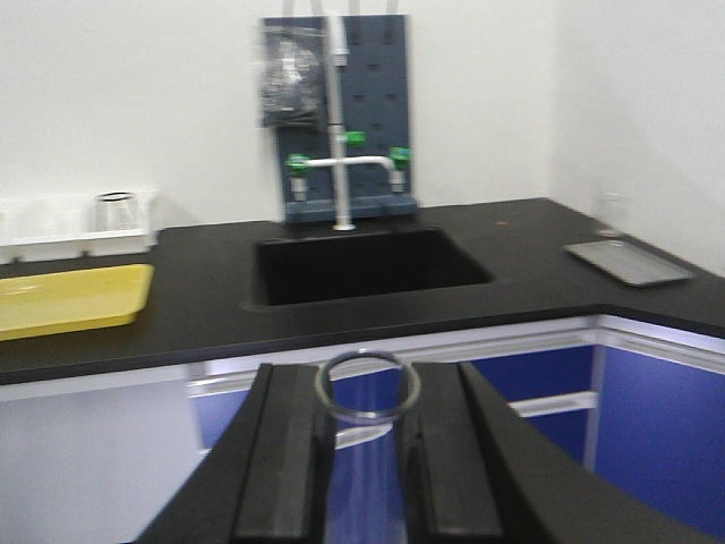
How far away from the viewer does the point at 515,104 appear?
1.694 metres

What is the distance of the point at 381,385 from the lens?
0.375ft

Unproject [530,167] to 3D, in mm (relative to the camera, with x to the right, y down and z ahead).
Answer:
(529, -279, 1773)

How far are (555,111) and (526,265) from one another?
26.54 inches

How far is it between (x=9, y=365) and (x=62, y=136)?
787 mm

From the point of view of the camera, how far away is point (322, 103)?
1509 mm

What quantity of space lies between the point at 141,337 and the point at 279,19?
3.039 feet

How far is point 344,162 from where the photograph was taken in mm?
1475

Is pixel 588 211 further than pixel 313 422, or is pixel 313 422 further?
pixel 588 211

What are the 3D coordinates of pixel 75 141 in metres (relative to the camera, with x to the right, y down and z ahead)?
(-0.763, -0.303, 1.492)

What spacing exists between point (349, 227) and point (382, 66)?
0.455 m

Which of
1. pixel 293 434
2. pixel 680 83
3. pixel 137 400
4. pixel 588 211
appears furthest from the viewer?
pixel 588 211

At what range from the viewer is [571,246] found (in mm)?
1336

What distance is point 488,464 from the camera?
8.7 cm

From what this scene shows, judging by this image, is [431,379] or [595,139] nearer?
[431,379]

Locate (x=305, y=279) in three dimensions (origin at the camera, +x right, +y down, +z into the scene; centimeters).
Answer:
(-15.6, 6.5, 150.1)

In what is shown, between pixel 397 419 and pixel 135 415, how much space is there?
3.397 ft

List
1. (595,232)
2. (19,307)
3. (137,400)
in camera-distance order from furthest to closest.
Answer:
(595,232) > (19,307) > (137,400)

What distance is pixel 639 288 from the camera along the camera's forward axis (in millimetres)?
1118

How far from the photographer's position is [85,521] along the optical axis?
1.084m

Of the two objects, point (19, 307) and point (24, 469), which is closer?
point (24, 469)

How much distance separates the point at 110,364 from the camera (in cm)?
92.0

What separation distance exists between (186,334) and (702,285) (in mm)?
1000
